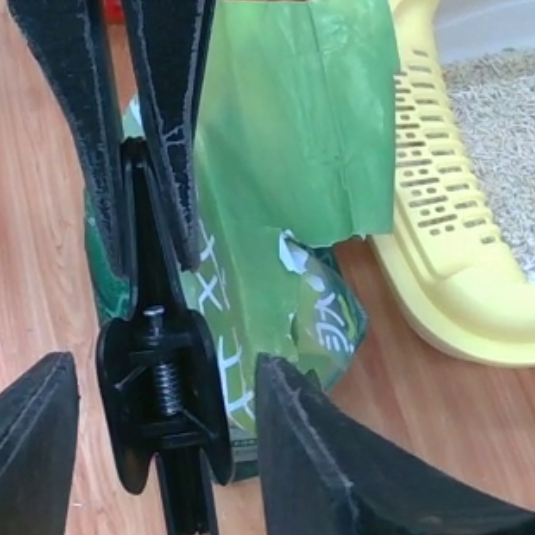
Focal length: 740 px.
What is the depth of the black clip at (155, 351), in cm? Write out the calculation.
Actual size ≈ 2.3 cm
Edge pixels: (97, 363), (210, 340)
Apparent size = √((210 − 97)² + (363 − 340)²) = 115 px
Distance = focal length × actual size / apparent size = 740 × 2.3 / 115 = 14.8 cm
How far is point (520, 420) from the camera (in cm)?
46.8
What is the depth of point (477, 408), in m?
0.472
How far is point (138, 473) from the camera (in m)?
0.152
